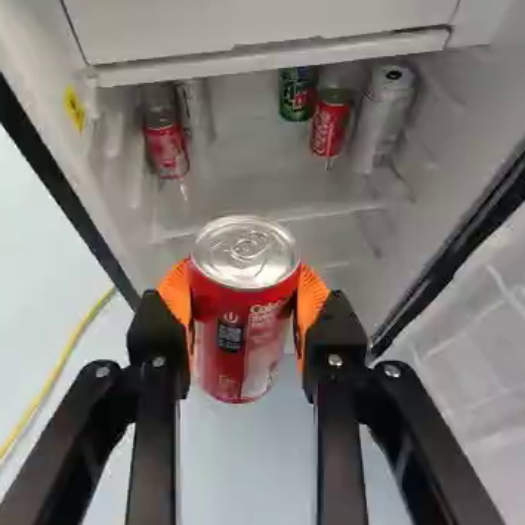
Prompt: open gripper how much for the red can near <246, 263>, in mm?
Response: 39mm

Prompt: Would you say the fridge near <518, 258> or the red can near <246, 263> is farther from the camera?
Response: the fridge

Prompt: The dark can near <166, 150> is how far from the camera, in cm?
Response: 52.3cm

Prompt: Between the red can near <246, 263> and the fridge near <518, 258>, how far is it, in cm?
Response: 29.6cm

